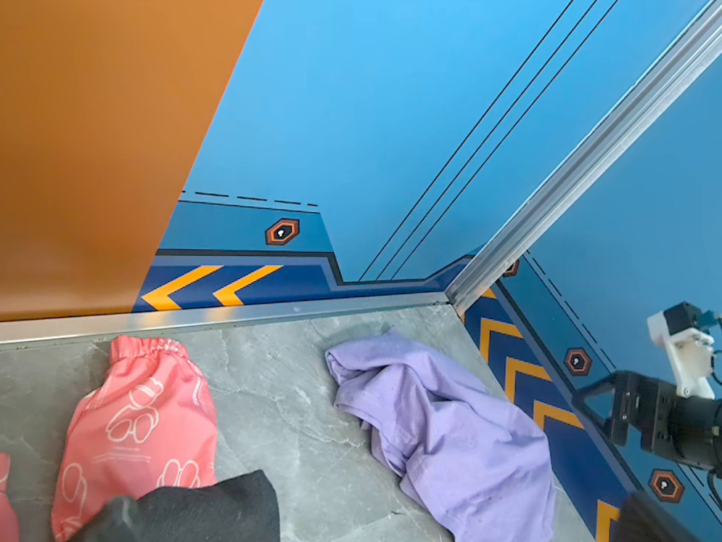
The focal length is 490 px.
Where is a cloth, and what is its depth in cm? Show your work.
Location: (465, 450)
Edges: (356, 340), (548, 540)
Size in the image = √((548 - 356)² + (540 - 340)²) = 277 px
True size ≈ 34.0 cm
Distance = focal length × true size / size in the image = 490 × 34.0 / 277 = 60.1 cm
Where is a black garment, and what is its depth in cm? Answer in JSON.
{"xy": [208, 532], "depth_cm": 26.4}
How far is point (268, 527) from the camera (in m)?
0.308
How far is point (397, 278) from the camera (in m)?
0.818
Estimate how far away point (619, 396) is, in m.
0.489
